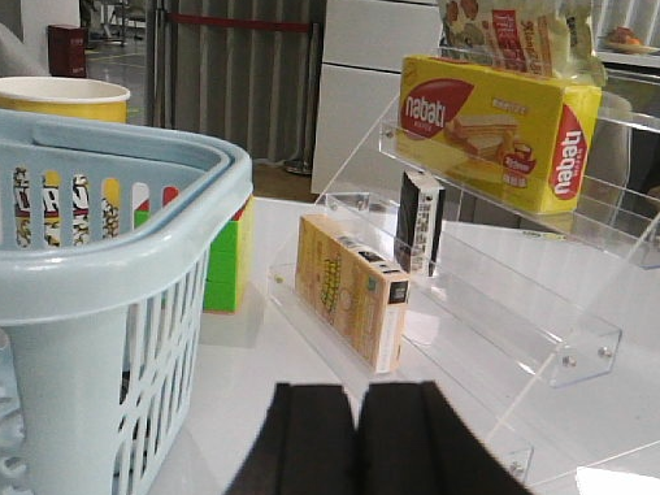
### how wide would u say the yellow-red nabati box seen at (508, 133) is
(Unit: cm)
9.0 cm.

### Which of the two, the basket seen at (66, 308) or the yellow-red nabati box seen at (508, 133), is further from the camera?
The yellow-red nabati box.

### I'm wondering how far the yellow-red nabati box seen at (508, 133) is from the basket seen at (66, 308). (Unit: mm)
357 mm.

